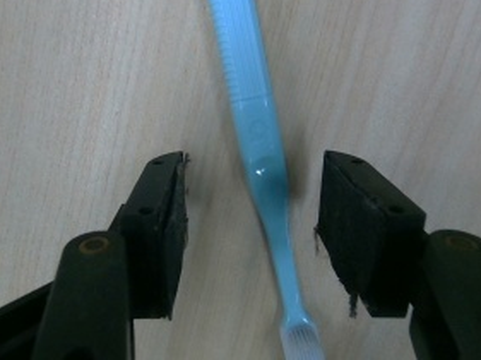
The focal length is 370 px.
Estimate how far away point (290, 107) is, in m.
0.113
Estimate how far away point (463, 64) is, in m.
0.112
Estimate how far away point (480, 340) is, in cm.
4.9
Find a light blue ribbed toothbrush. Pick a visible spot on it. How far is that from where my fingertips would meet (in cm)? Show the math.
Where the fingertips would meet: at (255, 179), depth ≈ 11.4 cm
Light blue ribbed toothbrush: at (266, 175), depth ≈ 11.4 cm
Forward = object depth - fingertip depth = 11.4 - 11.4 = 0.0 cm
Right of the fingertips ≈ 0.3 cm
Down from the fingertips ≈ -0.1 cm
Straight-line distance = √(forward² + right² + down²) = √(0.0² + 0.3² + (-0.1)²) = 0.3 cm
